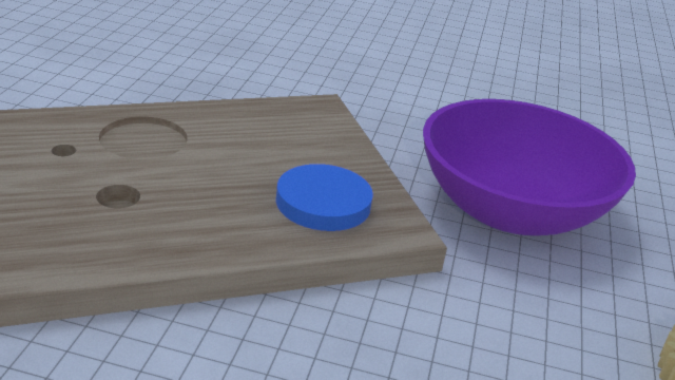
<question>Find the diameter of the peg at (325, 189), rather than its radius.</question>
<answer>4 centimeters</answer>
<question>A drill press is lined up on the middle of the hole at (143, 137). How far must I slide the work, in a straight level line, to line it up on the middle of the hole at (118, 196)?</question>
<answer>5 centimeters</answer>
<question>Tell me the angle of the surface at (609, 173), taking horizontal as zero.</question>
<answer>64°</answer>
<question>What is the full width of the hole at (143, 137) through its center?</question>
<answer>4 centimeters</answer>
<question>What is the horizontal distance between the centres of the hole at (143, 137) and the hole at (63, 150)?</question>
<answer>3 centimeters</answer>
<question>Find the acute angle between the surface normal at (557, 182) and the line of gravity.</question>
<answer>34°</answer>
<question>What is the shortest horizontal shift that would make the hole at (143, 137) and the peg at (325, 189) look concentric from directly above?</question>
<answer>8 centimeters</answer>
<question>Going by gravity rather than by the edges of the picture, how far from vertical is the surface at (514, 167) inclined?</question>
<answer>59°</answer>
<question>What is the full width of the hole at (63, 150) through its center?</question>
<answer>1 centimeter</answer>
